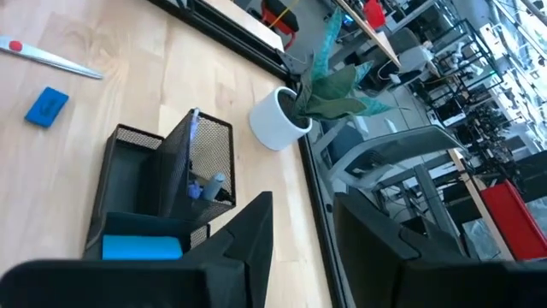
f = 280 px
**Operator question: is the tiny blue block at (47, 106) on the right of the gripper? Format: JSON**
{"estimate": false}

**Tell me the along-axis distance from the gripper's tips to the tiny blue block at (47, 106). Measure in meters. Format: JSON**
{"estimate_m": 0.177}

